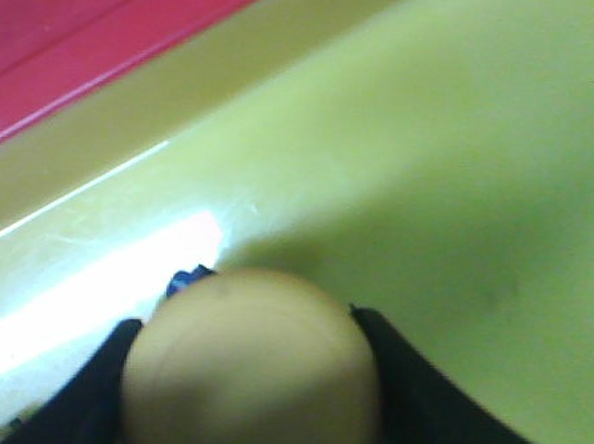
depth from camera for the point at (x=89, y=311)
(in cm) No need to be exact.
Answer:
The point at (x=89, y=311) appears at a camera distance of 19 cm.
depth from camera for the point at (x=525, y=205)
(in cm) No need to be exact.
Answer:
The point at (x=525, y=205) appears at a camera distance of 18 cm.
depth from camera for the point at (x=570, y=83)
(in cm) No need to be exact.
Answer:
The point at (x=570, y=83) appears at a camera distance of 18 cm.
